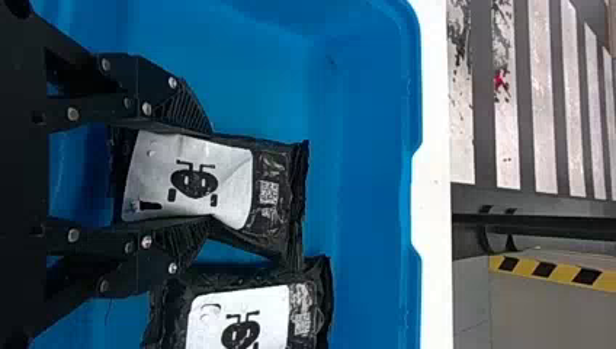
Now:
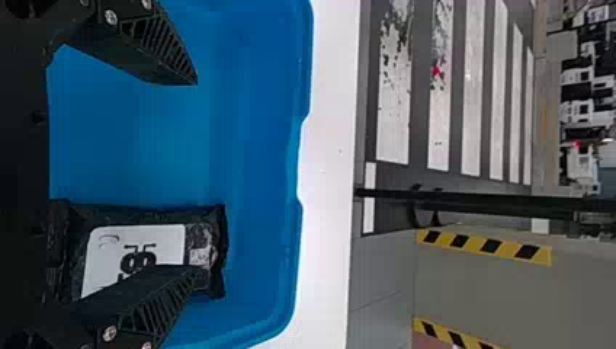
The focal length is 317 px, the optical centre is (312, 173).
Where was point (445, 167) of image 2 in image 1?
[517, 186]
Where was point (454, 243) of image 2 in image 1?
[537, 272]
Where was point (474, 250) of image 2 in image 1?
[564, 281]
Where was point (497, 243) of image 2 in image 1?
[595, 273]
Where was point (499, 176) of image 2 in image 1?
[581, 193]
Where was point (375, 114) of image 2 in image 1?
hidden
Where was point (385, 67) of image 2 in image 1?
hidden
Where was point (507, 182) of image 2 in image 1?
[592, 199]
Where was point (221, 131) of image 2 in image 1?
[316, 169]
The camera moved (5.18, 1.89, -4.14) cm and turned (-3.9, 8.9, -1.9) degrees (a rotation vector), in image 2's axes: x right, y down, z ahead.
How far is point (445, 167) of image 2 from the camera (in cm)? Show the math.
In image 1: (517, 186)
Lens distortion: small
Corrected for the turn = (517, 186) rotated by (3.9, -8.9, 1.9) degrees = (453, 170)
Shift in x = 453 - 445 = 8 px, too small to triangulate
Estimated depth ≈ 266.2 cm
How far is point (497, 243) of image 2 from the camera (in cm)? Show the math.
In image 1: (595, 273)
Lens distortion: small
Corrected for the turn = (595, 273) rotated by (3.9, -8.9, 1.9) degrees = (510, 247)
Shift in x = 510 - 497 = 13 px
Pixels from centre = 510 - 312 = 198 px
Depth = (focal length × move right - pixels from centre × move ahead) / shift = (317 × 5.18 - 198 × (-4.14)) / 13 = (1642.06 - (-819.72)) / 13 = 2461.78 / 13 = 189.4 cm
